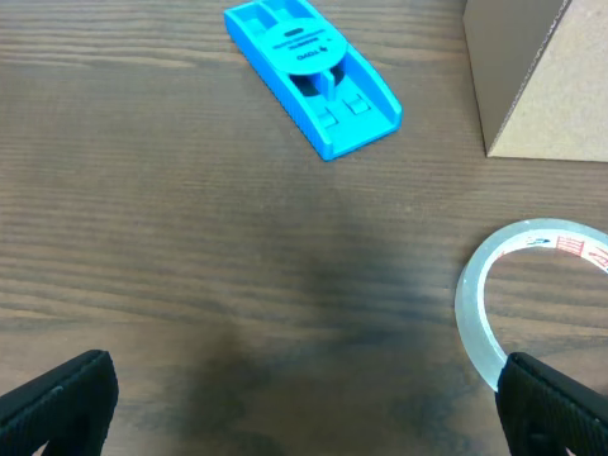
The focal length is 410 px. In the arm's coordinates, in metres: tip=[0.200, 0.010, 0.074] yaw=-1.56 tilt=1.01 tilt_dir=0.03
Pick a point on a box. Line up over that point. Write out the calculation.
Box: at (588, 65)
Where the gripper would land: (306, 419)
Offset right in the image ≈ 0.122 m
Offset up in the image ≈ 0.132 m
Image right, in the arm's axes = (cos(yaw), sin(yaw)) = (cos(-1.56), sin(-1.56)) = (0.011, -1.000)
Image up, in the arm's axes = (-sin(yaw), cos(yaw)) = (1.000, 0.011)
Move = offset right × image right + offset up × image up = 0.122 × (0.011, -1.000) + 0.132 × (1.000, 0.011) = (0.133, -0.121) m
Goal = tip + move = (0.200, 0.010) + (0.133, -0.121) = (0.333, -0.111) m
Distance to move = √(0.133² + (-0.121)²) = 0.180 m
Lined up before moving (within 0.02 m)? 0.180 ≥ 0.02, so no
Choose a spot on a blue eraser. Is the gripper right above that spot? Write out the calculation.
Blue eraser: at (332, 93)
Where the gripper would land: (306, 419)
Offset right in the image ≈ 0.016 m
Offset up in the image ≈ 0.175 m
Image right, in the arm's axes = (cos(yaw), sin(yaw)) = (cos(-1.56), sin(-1.56)) = (0.011, -1.000)
Image up, in the arm's axes = (-sin(yaw), cos(yaw)) = (1.000, 0.011)
Move = offset right × image right + offset up × image up = 0.016 × (0.011, -1.000) + 0.175 × (1.000, 0.011) = (0.175, -0.014) m
Goal = tip + move = (0.200, 0.010) + (0.175, -0.014) = (0.375, -0.004) m
Distance to move = √(0.175² + (-0.014)²) = 0.176 m
Lined up (within 0.02 m)? 0.176 ≥ 0.02, so no
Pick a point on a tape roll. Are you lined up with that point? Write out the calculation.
Tape roll: at (549, 233)
Where the gripper would land: (306, 419)
Offset right in the image ≈ 0.117 m
Offset up in the image ≈ 0.081 m
Image right, in the arm's axes = (cos(yaw), sin(yaw)) = (cos(-1.56), sin(-1.56)) = (0.011, -1.000)
Image up, in the arm's axes = (-sin(yaw), cos(yaw)) = (1.000, 0.011)
Move = offset right × image right + offset up × image up = 0.117 × (0.011, -1.000) + 0.081 × (1.000, 0.011) = (0.082, -0.116) m
Goal = tip + move = (0.200, 0.010) + (0.082, -0.116) = (0.282, -0.106) m
Distance to move = √(0.082² + (-0.116)²) = 0.142 m
Lined up (within 0.02 m)? 0.142 ≥ 0.02, so no
